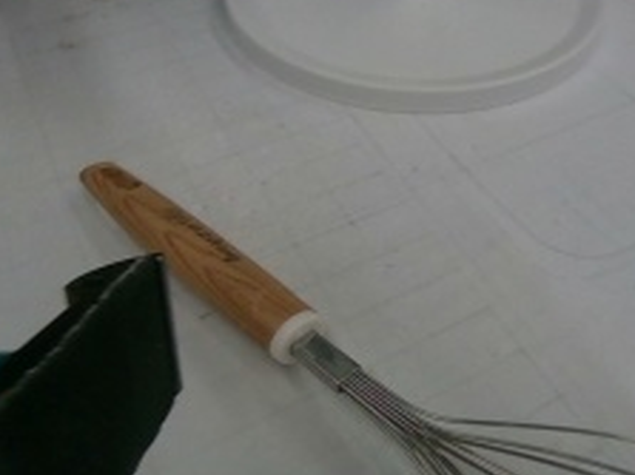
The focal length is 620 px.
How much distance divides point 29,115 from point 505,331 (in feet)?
0.755

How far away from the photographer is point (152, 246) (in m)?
0.219

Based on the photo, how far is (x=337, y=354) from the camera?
188mm

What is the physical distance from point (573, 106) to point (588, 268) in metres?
0.098

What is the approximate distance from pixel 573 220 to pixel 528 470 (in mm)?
105

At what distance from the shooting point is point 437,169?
0.845ft

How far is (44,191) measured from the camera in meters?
0.262

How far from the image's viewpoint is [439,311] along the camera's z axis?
21.0 cm

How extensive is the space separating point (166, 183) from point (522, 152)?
0.150 meters

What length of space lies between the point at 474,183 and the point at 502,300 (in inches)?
2.32

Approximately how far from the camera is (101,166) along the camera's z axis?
25.1 cm

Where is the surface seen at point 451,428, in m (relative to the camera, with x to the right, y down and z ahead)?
(0.041, 0.058, 0.182)

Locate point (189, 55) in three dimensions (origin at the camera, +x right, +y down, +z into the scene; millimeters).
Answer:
(-63, -92, 322)

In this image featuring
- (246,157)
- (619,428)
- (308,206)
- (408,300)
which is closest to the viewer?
(619,428)

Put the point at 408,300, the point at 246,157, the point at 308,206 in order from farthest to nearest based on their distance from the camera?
the point at 246,157
the point at 308,206
the point at 408,300

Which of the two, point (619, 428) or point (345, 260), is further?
point (345, 260)

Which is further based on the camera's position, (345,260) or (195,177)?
(195,177)

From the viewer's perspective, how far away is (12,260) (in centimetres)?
23.9

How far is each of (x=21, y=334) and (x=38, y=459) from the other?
172 mm

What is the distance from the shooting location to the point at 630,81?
0.953 ft

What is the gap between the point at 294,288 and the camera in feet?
0.727

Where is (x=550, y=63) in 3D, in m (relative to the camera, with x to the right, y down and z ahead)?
(0.111, -0.082, 0.283)

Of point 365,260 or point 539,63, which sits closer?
point 365,260
